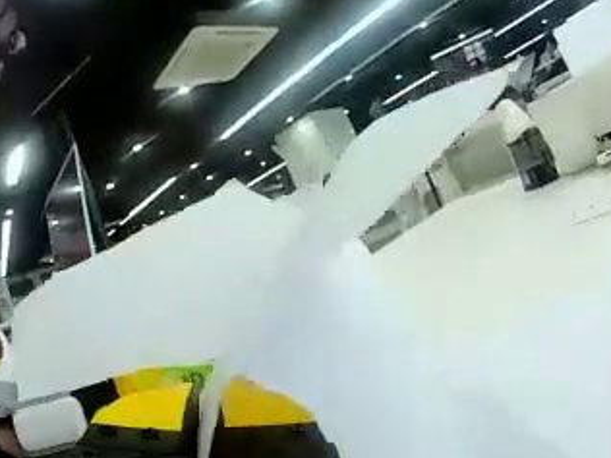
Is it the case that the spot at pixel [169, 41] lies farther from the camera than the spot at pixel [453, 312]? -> yep
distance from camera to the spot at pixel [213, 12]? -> I'd say 2.88m.
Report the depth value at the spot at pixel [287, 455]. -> Approximately 0.08m.
